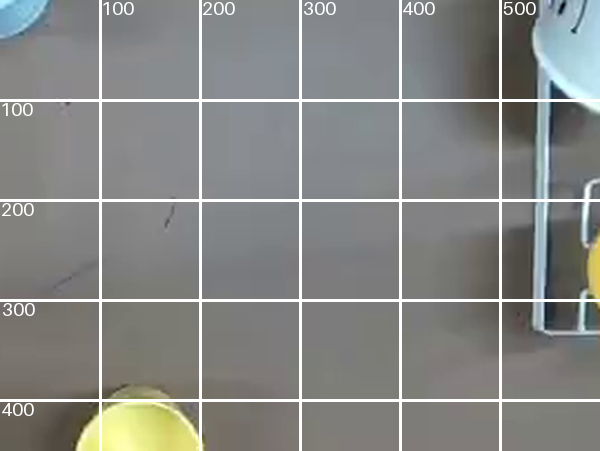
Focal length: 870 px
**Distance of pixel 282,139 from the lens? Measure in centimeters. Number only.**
57.7

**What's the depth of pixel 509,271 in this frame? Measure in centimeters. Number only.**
60.9

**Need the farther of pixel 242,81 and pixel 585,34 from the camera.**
pixel 242,81

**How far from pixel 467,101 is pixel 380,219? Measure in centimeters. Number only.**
9.5

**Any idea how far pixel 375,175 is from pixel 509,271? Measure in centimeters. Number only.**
11.2

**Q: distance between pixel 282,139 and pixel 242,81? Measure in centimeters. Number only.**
4.6

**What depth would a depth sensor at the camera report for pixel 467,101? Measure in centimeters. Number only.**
59.8

